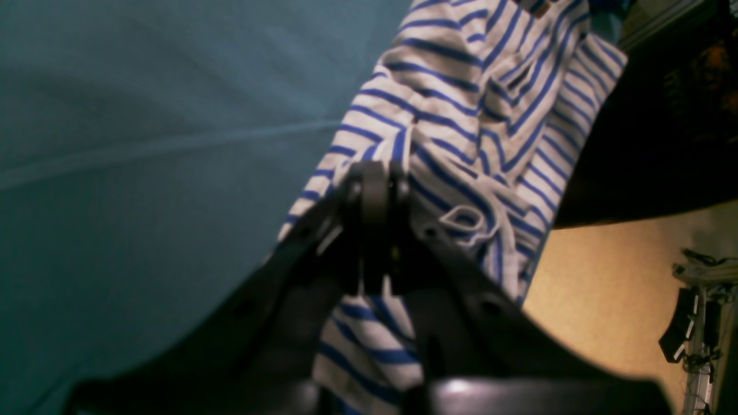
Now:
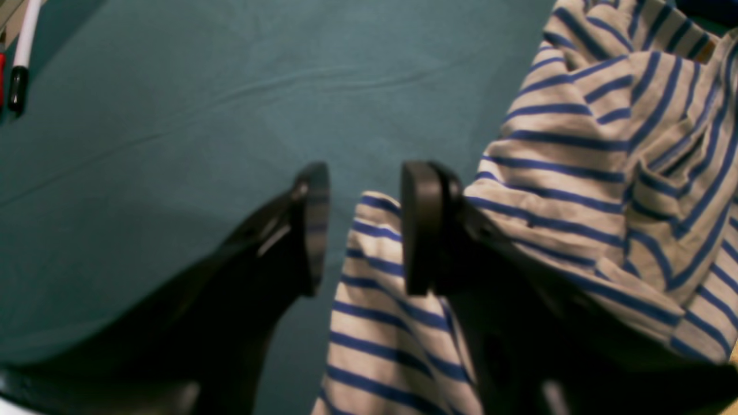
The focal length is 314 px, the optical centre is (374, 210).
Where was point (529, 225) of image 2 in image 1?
[415, 119]
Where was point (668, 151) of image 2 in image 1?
[506, 74]
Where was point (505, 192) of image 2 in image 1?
[398, 87]
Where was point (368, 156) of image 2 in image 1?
[267, 42]
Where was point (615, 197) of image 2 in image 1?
[473, 104]
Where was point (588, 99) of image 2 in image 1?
[459, 22]
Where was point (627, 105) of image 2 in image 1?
[483, 32]
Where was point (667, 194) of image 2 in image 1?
[506, 101]
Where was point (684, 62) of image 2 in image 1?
[523, 12]
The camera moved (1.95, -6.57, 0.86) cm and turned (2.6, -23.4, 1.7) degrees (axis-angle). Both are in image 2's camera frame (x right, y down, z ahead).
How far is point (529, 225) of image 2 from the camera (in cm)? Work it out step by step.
Same point in image 1: (415, 119)
Lens distortion: small
Without the rotation = (415, 119) rotated by (-2.6, 23.4, -1.7) degrees = (557, 119)
Disparity in y = 119 - 225 = -106 px
Pixels from centre = 119 - 210 = -91 px
Depth = (focal length × move down - pixels from centre × move ahead) / disparity = (314 × (-6.57) - (-91) × 0.86) / (-106) = (-2062.98 - (-78.26)) / (-106) = -1984.72 / (-106) = 18.7 cm
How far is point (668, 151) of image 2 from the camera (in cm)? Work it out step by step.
Same point in image 1: (506, 74)
Lens distortion: small
Without the rotation = (506, 74) rotated by (-2.6, 23.4, -1.7) degrees = (689, 43)
Disparity in y = 43 - 151 = -108 px
Pixels from centre = 43 - 210 = -167 px
Depth = (focal length × move down - pixels from centre × move ahead) / disparity = (314 × (-6.57) - (-167) × 0.86) / (-108) = (-2062.98 - (-143.62)) / (-108) = -1919.36 / (-108) = 17.8 cm
